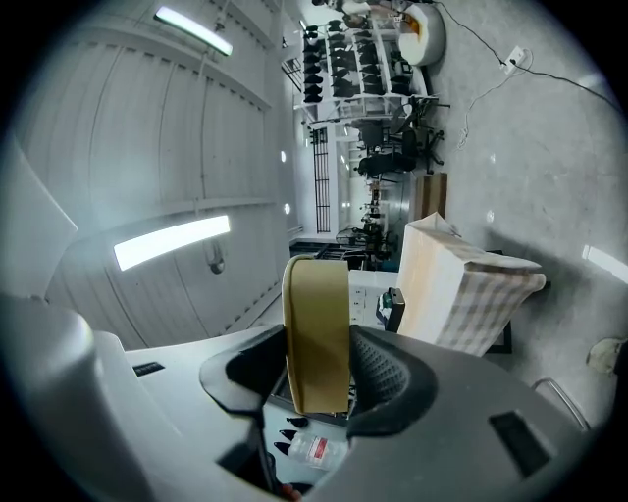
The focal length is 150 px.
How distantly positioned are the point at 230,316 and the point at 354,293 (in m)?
2.410

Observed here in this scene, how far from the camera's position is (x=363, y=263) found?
13.856ft

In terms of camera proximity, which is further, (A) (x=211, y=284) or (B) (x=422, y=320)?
(A) (x=211, y=284)

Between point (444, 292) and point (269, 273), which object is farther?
point (269, 273)

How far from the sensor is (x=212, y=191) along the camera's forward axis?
200.2 cm

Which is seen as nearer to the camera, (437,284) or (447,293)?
(447,293)

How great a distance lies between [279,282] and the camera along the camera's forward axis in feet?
13.030

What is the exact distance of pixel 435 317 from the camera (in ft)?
1.669

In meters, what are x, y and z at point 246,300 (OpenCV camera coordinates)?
(-1.470, 1.035, 2.881)

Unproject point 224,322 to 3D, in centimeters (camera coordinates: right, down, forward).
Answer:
(-167.6, 128.4, 229.9)

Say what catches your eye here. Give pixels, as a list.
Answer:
- table (462, 280)

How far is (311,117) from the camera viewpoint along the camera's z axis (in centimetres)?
246.0

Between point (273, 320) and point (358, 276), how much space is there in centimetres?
207.3

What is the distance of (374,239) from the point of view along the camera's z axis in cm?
507.4

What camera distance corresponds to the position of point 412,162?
2129 mm

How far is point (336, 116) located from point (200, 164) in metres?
2.722

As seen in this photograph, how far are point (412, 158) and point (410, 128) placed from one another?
0.511m

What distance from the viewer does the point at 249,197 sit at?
8.432ft
